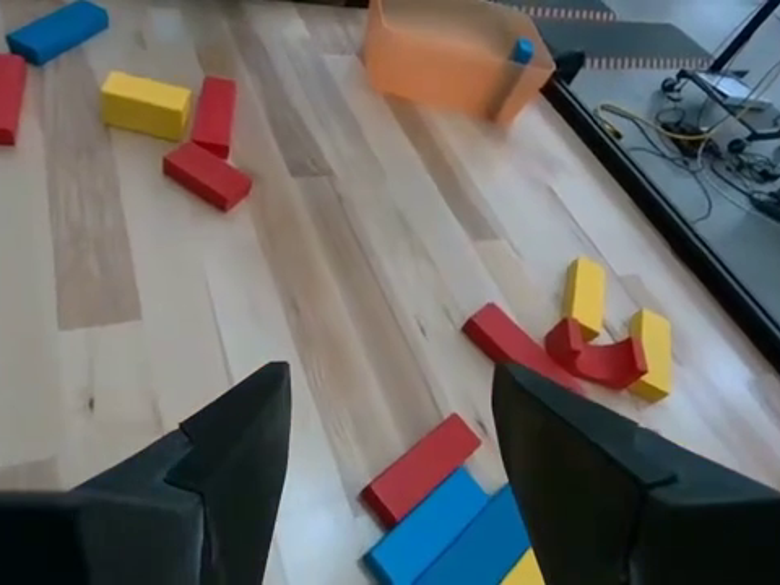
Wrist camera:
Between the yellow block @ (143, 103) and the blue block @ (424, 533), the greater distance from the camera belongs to the yellow block.
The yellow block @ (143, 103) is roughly 40 mm across.
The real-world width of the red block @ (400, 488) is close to 23 mm.
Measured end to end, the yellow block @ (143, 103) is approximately 65 mm.
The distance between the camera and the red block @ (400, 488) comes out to 283 mm.
